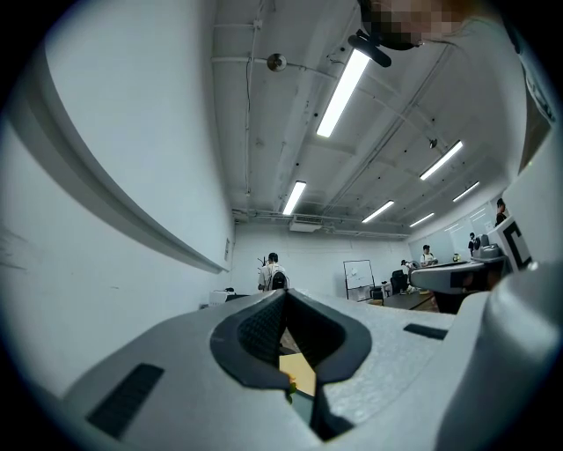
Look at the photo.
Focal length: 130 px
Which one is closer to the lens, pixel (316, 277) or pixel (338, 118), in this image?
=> pixel (338, 118)
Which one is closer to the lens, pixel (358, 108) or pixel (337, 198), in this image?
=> pixel (358, 108)
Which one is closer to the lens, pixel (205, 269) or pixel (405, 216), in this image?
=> pixel (205, 269)
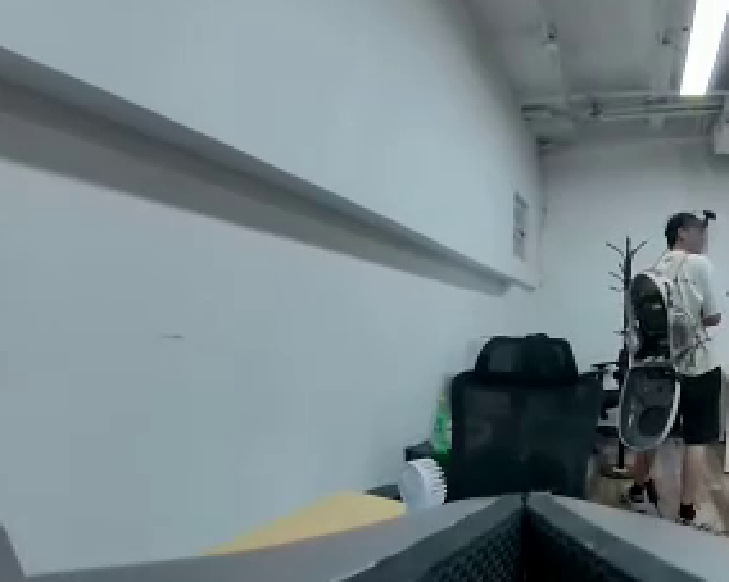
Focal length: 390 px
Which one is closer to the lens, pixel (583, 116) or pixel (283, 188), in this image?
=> pixel (283, 188)
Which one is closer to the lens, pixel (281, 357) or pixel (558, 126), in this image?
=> pixel (281, 357)
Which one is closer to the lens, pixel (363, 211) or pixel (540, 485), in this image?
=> pixel (540, 485)
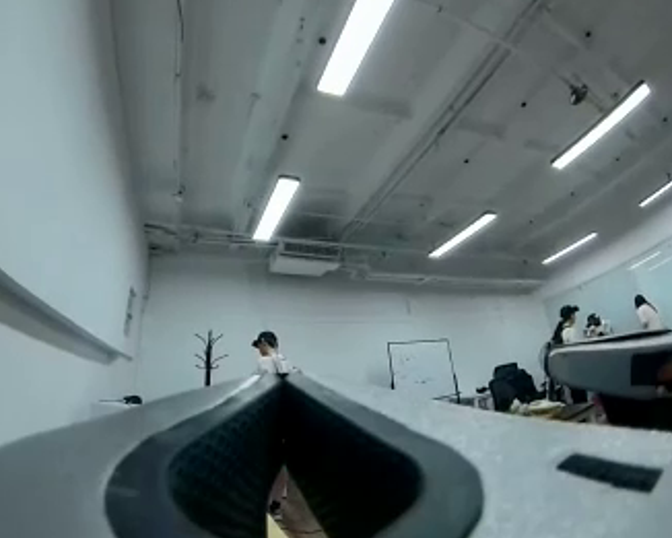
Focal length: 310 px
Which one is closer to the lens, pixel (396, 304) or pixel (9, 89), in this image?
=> pixel (9, 89)
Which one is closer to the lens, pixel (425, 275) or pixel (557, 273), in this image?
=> pixel (425, 275)
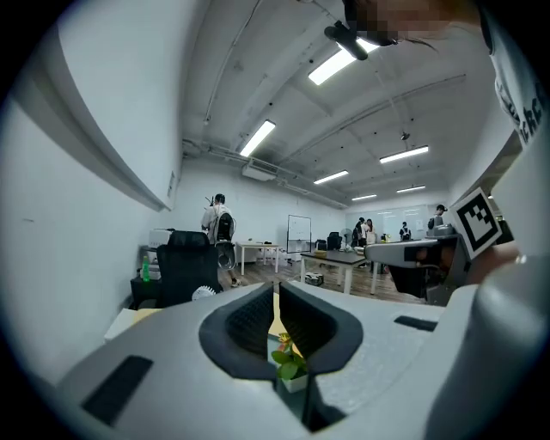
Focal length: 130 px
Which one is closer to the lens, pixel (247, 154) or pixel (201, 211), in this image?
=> pixel (247, 154)
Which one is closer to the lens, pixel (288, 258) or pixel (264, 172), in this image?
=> pixel (264, 172)
